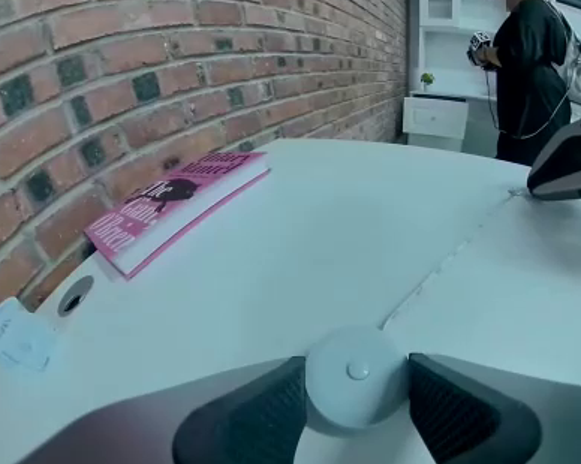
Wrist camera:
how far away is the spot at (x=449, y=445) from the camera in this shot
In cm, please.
4.5 centimeters

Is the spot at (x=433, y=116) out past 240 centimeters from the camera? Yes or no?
No

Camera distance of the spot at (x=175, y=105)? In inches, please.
14.3 inches

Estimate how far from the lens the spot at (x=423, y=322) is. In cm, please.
11.2 centimeters

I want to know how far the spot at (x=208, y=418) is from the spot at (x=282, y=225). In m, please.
0.188 meters

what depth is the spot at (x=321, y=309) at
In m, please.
0.142 meters

